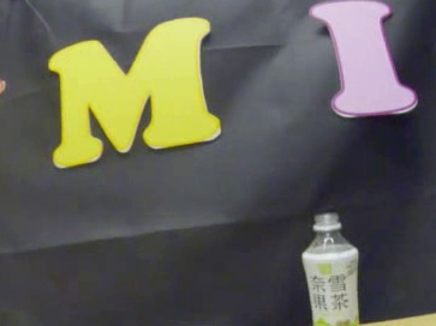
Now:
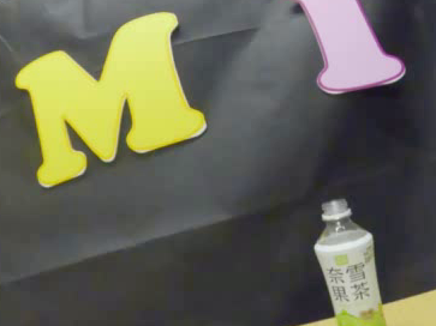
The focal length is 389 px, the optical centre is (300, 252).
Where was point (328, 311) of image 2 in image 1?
[308, 319]
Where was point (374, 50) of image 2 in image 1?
[390, 80]
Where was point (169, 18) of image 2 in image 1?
[203, 24]
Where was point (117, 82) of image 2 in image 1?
[143, 78]
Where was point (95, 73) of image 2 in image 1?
[124, 67]
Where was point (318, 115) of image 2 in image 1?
[328, 136]
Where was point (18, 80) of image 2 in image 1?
[51, 62]
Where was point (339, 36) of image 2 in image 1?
[359, 62]
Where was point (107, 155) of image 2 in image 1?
[123, 146]
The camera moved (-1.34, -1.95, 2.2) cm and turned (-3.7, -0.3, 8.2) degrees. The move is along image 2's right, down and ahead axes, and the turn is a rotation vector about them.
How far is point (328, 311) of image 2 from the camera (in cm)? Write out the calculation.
Same point in image 1: (308, 319)
Lens distortion: too large to triangulate
Depth by eye ~ 72.8 cm
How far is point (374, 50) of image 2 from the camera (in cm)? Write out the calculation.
Same point in image 1: (390, 80)
Lens distortion: too large to triangulate
Depth by eye ~ 62.6 cm
